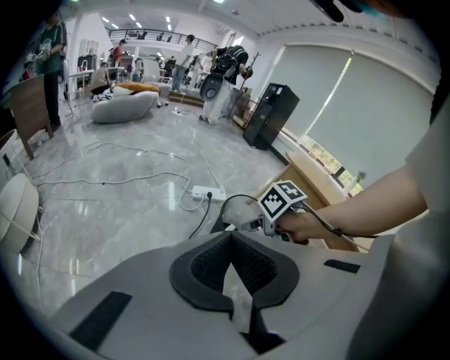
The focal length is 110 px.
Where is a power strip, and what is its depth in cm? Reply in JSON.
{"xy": [199, 191], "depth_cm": 65.5}
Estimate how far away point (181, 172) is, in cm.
74.8
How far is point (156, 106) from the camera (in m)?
1.56
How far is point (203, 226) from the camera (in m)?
0.54
